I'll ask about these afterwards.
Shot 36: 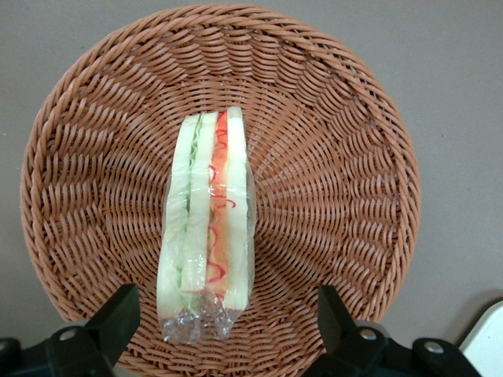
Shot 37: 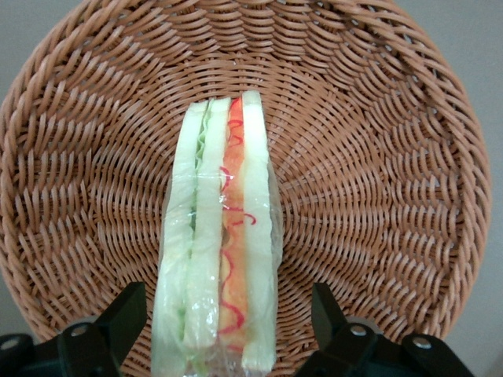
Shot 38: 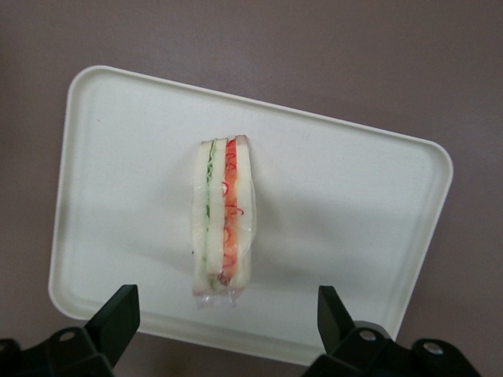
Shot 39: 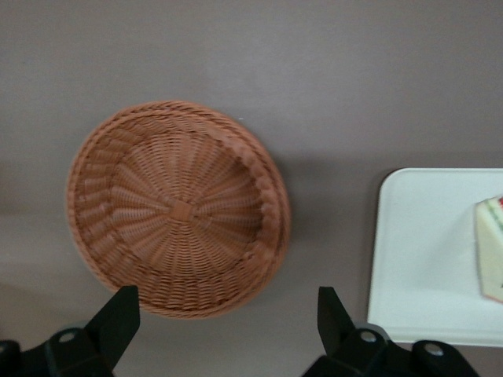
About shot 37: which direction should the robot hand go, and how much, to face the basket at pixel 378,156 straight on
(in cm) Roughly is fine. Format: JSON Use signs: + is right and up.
{"right_cm": 10, "up_cm": 7}
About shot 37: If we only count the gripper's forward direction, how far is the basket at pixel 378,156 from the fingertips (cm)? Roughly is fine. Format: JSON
{"answer_cm": 6}
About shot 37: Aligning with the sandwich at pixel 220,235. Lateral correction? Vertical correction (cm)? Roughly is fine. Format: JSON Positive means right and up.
{"right_cm": 0, "up_cm": 4}
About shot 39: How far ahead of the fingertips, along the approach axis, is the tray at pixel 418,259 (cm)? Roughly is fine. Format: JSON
{"answer_cm": 26}
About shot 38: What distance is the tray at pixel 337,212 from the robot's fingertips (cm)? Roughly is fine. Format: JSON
{"answer_cm": 18}
